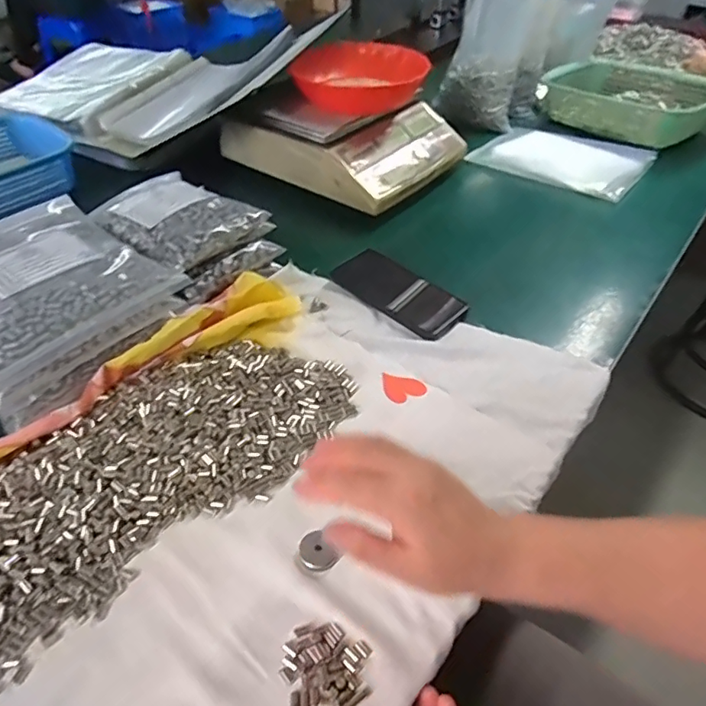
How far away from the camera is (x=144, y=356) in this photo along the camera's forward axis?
20.02 inches

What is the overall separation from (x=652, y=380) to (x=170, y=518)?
1.413 m

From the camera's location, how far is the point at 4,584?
0.380 meters

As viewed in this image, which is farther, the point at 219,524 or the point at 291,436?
the point at 291,436

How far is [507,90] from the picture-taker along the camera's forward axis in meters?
1.003

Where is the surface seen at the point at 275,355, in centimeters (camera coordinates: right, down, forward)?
(-8.2, 0.3, 55.7)

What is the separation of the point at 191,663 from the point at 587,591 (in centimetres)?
26.1

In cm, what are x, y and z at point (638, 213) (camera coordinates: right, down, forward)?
(42.8, -20.9, 78.9)

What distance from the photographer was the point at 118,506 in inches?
16.53

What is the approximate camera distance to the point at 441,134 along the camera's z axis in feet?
2.862

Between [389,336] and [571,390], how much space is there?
7.72 inches

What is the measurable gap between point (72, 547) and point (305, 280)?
15.05 inches

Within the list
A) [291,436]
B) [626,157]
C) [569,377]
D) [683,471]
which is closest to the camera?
[291,436]

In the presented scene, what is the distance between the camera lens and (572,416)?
50.2 centimetres

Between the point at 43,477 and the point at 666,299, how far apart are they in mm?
1401

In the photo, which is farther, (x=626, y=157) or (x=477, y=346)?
(x=626, y=157)

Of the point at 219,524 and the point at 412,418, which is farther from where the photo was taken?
the point at 412,418

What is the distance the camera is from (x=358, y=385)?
52.9 centimetres

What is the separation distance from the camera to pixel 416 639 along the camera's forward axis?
35.9 centimetres

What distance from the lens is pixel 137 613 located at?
0.376m

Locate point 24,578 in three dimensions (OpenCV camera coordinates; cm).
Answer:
(-23.9, 16.5, 38.3)

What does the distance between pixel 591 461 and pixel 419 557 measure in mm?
1321

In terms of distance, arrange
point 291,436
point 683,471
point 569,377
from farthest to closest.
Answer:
point 683,471 > point 569,377 > point 291,436
